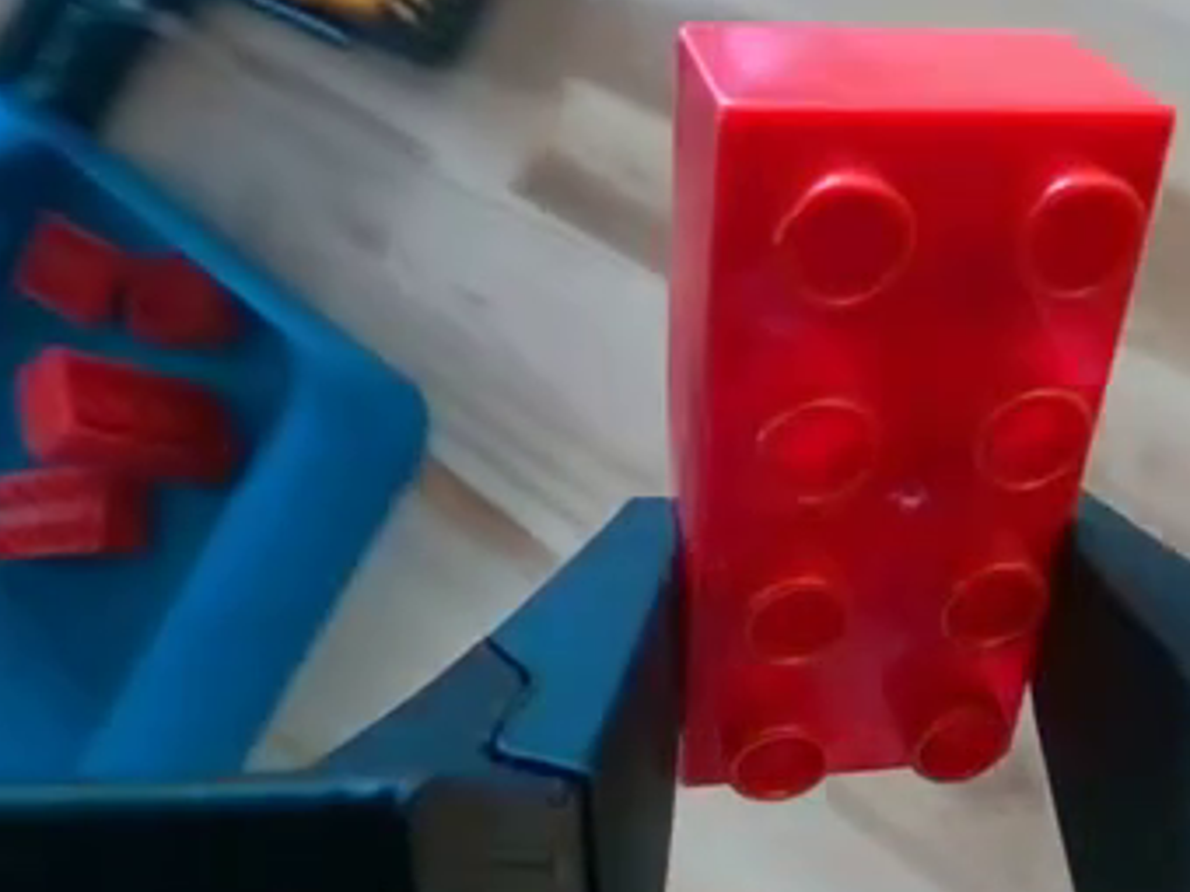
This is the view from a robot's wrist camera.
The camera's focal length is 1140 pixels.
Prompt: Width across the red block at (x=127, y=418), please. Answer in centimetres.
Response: About 3.4 cm.

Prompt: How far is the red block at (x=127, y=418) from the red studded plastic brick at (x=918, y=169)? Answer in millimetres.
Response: Around 368 mm.

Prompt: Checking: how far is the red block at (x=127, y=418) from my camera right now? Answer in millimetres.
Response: Its depth is about 372 mm.

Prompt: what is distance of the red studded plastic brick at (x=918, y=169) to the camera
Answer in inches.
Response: Approximately 2.9 in.

